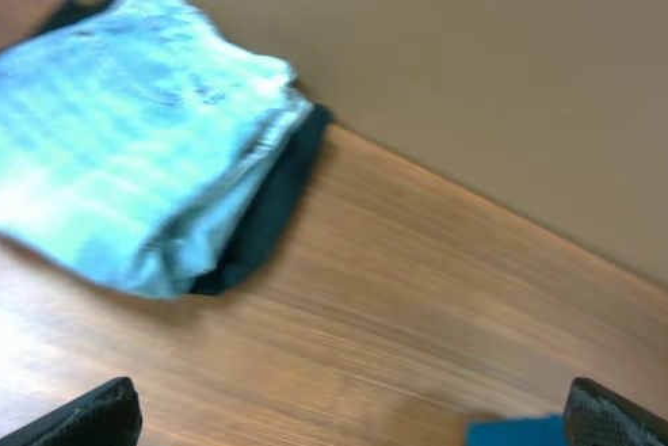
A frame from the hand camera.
**How far is the pale blue ribbed garment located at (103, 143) in front of your fingers, counting only the direction they point? Give it in mm.**
About 281 millimeters.

**Tell me which way, left or right, the TCP should go for the pale blue ribbed garment.**
Left.

